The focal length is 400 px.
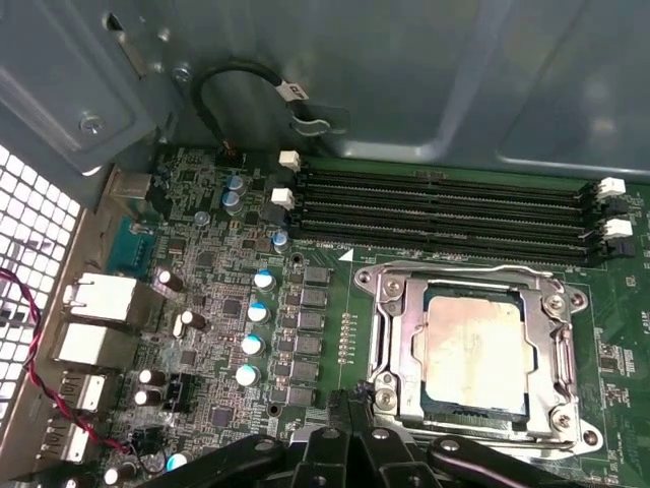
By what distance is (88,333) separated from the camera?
0.153 metres

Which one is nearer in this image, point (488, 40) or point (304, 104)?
point (488, 40)

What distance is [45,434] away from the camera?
152 millimetres

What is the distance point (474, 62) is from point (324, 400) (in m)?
0.145

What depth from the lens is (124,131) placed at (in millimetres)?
151

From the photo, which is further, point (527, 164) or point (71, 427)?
point (527, 164)

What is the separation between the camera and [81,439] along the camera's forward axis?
0.152 metres

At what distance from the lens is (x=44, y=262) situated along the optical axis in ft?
0.478

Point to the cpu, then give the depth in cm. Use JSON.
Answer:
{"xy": [476, 352], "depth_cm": 16.5}

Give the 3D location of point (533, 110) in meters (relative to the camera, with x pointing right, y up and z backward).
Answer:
(0.087, 0.057, -0.164)

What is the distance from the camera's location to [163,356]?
17.7 cm

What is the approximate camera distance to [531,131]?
17.7 centimetres

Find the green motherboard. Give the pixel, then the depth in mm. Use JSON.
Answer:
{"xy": [325, 306], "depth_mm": 181}

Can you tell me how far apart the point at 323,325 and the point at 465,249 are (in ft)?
0.244

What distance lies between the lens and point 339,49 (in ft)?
0.494

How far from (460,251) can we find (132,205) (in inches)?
6.03

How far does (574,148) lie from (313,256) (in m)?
0.130

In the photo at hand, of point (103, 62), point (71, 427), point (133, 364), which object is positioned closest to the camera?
point (103, 62)

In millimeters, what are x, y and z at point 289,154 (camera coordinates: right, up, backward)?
(-16, 45, -190)
